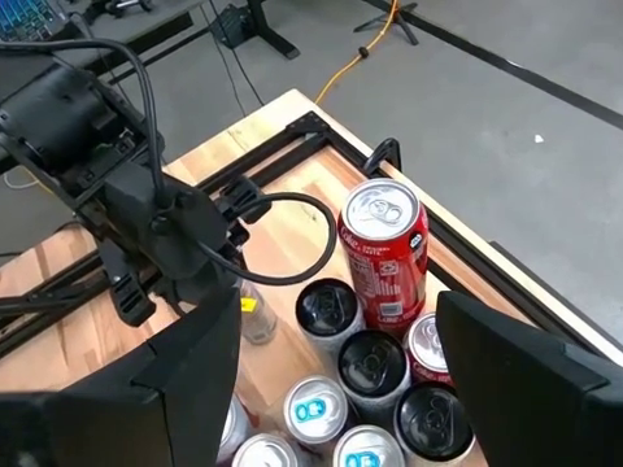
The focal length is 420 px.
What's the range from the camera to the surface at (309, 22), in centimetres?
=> Around 263.3 centimetres
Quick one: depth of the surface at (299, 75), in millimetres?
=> Around 2335 millimetres
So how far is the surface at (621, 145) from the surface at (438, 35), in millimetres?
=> Around 1116 millimetres
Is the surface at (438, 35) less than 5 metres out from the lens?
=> Yes
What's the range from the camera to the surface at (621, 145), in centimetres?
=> Around 165.8 centimetres
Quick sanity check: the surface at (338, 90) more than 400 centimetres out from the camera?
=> No
